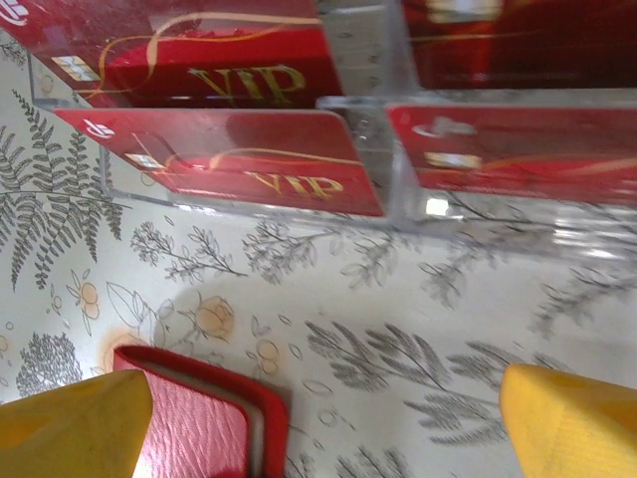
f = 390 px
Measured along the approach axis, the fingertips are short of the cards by 3.8 cm.
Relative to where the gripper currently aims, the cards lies 2.4 cm to the left and 4.4 cm up.
